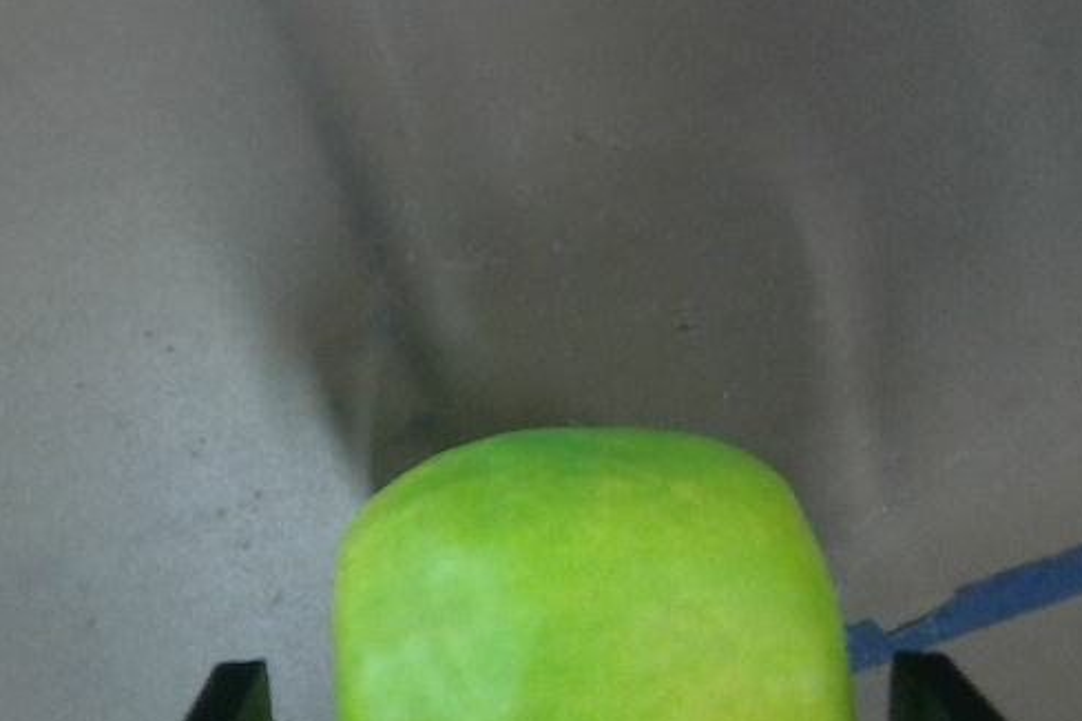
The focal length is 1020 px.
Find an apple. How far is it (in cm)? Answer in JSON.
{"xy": [589, 629], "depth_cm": 12.1}
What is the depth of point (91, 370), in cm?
17.4
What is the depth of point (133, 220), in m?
0.169
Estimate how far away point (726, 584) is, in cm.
12.5
